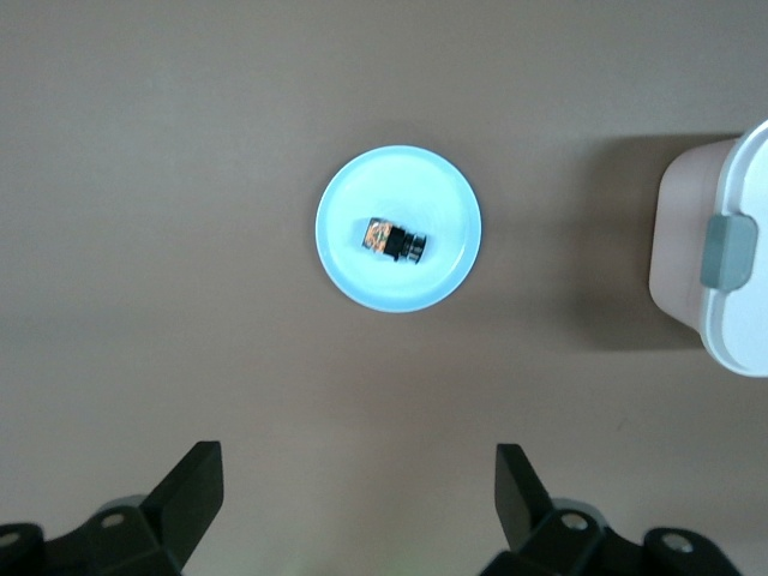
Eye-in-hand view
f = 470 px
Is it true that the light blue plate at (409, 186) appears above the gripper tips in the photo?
yes
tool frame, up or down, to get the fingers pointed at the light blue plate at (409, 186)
up
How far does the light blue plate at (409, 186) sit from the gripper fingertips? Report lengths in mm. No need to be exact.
406 millimetres
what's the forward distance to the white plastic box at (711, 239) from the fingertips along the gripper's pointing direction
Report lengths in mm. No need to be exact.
248 millimetres
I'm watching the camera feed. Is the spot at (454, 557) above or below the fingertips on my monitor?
below
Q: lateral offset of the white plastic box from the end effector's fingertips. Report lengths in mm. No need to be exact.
292 millimetres right
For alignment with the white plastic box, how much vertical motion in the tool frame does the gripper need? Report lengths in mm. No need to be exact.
88 millimetres up
